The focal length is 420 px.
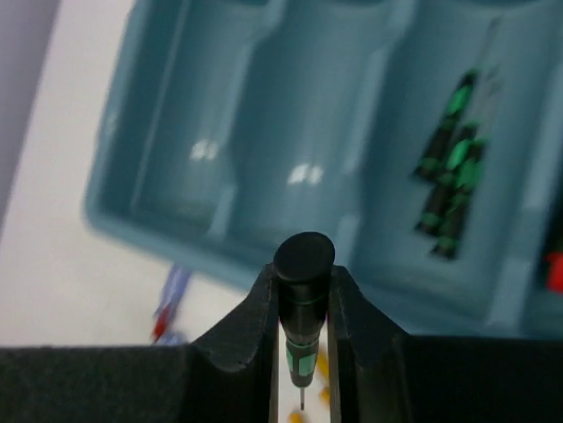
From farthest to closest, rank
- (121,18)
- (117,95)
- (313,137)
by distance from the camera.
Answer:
(121,18), (117,95), (313,137)

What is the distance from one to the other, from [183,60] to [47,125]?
29.5 centimetres

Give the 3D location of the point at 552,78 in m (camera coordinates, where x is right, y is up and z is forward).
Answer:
(0.164, 0.080, 0.240)

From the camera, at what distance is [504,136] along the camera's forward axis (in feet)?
0.99

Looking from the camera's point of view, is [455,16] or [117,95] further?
[117,95]

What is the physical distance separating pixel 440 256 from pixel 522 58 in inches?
6.36

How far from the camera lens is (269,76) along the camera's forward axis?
379 millimetres

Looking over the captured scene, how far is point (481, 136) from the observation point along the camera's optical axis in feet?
1.02

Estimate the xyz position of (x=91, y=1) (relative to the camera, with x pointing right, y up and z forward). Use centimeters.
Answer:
(-26.6, 29.5, 59.9)

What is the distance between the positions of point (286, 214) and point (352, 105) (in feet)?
0.38

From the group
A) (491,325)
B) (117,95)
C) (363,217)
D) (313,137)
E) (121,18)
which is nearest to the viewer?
(491,325)

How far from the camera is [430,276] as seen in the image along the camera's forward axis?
323mm

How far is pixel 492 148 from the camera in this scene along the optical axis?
30.7 cm

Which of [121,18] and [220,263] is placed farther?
[121,18]

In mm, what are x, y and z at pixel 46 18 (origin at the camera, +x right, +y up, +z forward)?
(-361, 297, 660)

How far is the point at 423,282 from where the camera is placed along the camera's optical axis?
324 mm

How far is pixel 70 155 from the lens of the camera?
0.58m

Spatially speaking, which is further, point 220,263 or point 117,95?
point 117,95

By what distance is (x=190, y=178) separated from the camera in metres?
0.45

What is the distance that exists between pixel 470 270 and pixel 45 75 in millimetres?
641

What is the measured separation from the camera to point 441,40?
1.094 ft

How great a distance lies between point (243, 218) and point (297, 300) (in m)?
0.26

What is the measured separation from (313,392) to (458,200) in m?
0.21
